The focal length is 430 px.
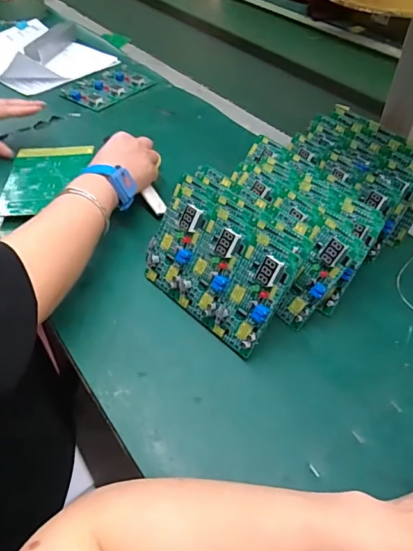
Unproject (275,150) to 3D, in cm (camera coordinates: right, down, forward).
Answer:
(8.0, -14.5, 49.3)

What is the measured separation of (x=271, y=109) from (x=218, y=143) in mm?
590

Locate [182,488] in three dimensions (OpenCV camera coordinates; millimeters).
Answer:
(-16, 141, 289)

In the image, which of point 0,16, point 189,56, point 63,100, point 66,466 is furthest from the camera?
point 189,56

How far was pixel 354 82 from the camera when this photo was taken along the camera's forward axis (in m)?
0.911

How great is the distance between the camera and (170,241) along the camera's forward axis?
0.442 metres

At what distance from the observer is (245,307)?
390mm

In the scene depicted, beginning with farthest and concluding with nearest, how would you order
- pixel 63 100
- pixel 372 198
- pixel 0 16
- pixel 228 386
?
1. pixel 0 16
2. pixel 63 100
3. pixel 372 198
4. pixel 228 386

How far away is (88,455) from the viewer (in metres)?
0.565

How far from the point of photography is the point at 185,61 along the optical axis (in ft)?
4.035

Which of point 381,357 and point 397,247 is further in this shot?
point 397,247

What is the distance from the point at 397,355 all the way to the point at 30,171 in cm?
50.2

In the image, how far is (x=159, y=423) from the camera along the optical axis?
359 millimetres

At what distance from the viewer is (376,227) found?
400 millimetres

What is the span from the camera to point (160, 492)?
28.4 centimetres

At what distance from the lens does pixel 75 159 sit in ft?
1.975

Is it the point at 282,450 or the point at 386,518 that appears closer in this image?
the point at 386,518

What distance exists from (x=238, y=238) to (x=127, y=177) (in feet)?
0.549

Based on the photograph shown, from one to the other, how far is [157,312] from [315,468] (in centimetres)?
20.3

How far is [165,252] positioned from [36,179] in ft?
0.817

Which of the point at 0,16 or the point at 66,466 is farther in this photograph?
the point at 0,16

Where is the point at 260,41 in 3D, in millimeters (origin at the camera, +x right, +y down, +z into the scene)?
(137, -588, 1065)

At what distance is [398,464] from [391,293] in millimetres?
174
